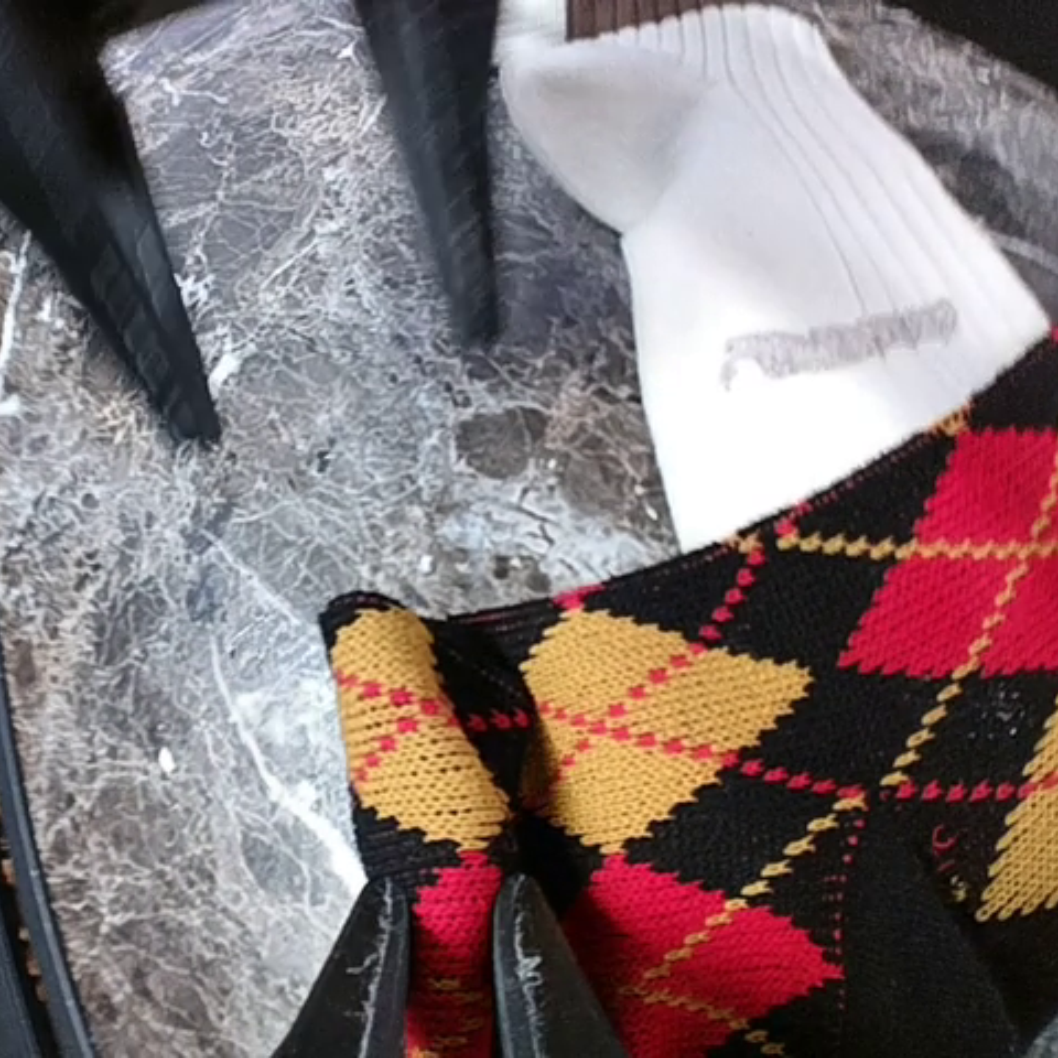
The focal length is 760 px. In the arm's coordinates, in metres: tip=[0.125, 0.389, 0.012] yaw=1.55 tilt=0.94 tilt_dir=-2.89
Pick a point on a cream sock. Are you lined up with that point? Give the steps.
Cream sock: pixel (825, 307)
Spot straight below the gripper: (452, 913)
Gap right in the picture ≈ 0.068 m
Gap up in the picture ≈ 0.094 m
Picture right, in the arm's axes = (cos(yaw), sin(yaw)) = (cos(1.55), sin(1.55)) = (0.021, 1.000)
Picture up, in the arm's axes = (-sin(yaw), cos(yaw)) = (-1.000, 0.021)
Move = gap right * picture right + gap up * picture up = 0.068 * (0.021, 1.000) + 0.094 * (-1.000, 0.021) = (-0.093, 0.070) m
Goal = tip + move = (0.125, 0.389) + (-0.093, 0.070) = (0.032, 0.459) m
Length of the move = sqrt((-0.093)^2 + 0.070^2) = 0.116 m
Lined up (within 0.02 m)? 0.116 >= 0.02, so no
